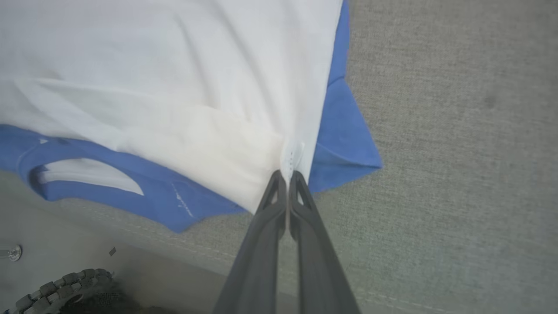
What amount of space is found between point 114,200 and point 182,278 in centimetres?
7.4

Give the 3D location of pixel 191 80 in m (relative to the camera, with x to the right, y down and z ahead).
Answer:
(-0.051, -0.044, 0.126)

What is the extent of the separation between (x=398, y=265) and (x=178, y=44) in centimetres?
17.6

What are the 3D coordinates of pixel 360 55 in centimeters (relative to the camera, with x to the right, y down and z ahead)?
(4.9, -6.0, 12.8)

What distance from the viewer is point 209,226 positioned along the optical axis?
142mm

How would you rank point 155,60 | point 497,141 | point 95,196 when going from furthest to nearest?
point 95,196 > point 155,60 > point 497,141

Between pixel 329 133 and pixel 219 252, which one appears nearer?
pixel 329 133

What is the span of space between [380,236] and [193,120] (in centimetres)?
12.0

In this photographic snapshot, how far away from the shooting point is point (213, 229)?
0.463 feet

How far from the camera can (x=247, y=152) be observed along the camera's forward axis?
111mm

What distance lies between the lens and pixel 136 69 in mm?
132

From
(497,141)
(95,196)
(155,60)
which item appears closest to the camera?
(497,141)

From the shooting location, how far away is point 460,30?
0.118m

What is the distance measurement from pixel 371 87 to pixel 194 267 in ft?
0.521

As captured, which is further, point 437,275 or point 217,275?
point 217,275

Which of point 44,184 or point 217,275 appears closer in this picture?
point 217,275

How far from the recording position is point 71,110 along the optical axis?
132mm

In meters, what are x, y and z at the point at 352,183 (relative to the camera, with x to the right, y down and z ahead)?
(0.041, 0.015, 0.121)

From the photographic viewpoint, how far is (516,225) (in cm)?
10.1

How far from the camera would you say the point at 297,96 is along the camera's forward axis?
0.373 feet

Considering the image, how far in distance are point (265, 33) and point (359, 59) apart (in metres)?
0.057

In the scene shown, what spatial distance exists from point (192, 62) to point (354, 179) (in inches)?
4.50

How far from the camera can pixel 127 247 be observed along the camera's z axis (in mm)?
156
